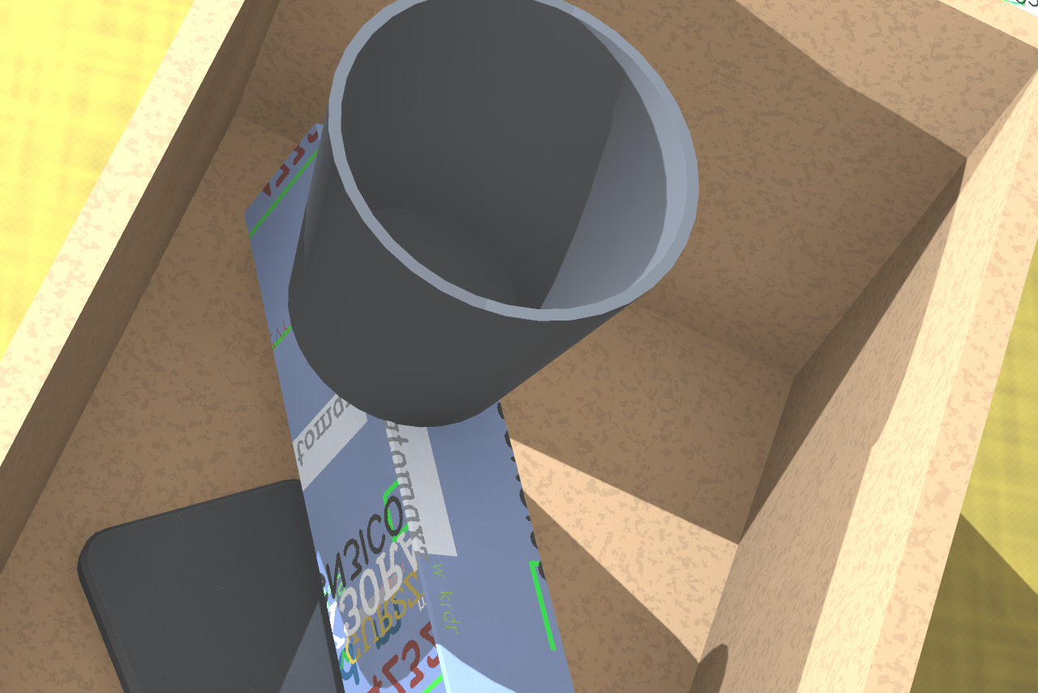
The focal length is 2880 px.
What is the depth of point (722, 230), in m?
0.803
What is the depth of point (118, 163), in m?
0.611
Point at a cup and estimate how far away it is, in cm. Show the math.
Location: (484, 198)
Opposite edges: (312, 175), (679, 255)
Size in pixels = √((679 − 312)² + (255 − 175)²) = 376 px
True size ≈ 8.8 cm
Depth = focal length × true size ÷ size in pixels = 2880 × 8.8 ÷ 376 = 67.4 cm
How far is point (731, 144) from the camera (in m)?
0.774
